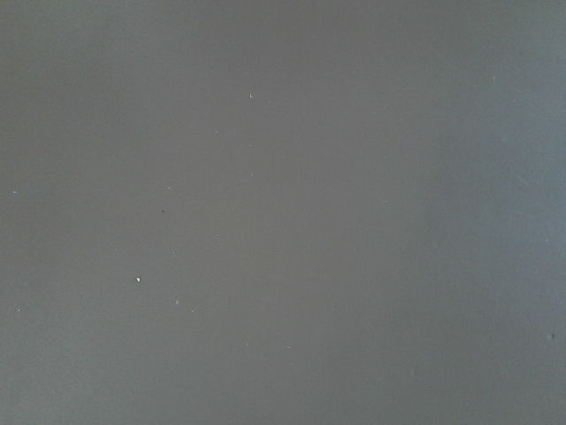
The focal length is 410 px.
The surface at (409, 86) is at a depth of 13.7 inches.
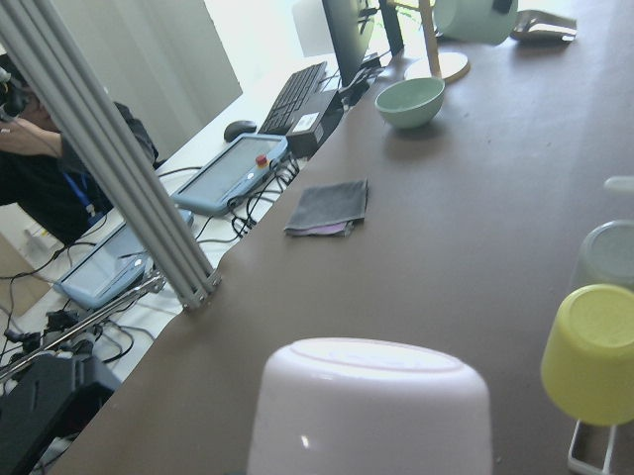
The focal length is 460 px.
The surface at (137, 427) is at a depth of 22.2 inches.
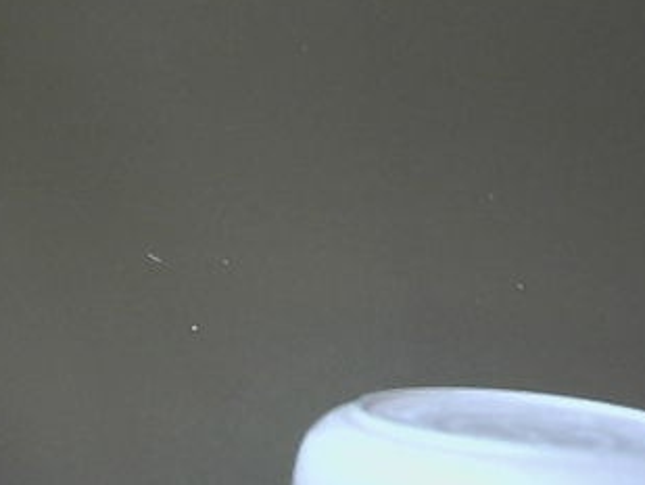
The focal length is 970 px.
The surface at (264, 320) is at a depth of 16.5 inches.
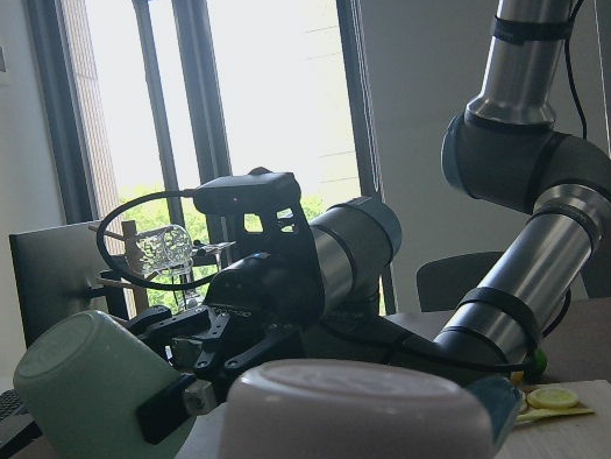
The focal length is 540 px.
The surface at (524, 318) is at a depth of 17.6 inches.
